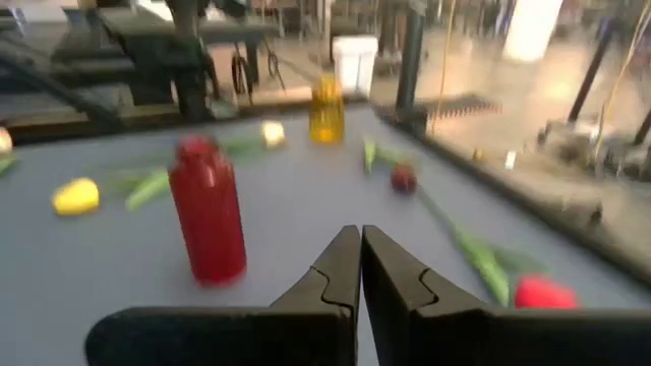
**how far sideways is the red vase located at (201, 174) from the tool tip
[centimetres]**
Left: 10.9 cm

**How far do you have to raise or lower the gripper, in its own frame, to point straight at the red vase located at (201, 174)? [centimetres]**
Down: 2.5 cm

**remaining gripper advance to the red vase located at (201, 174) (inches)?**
Approximately 5.6 in

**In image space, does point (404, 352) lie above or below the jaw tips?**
Below

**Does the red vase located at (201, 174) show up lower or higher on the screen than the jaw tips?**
Higher

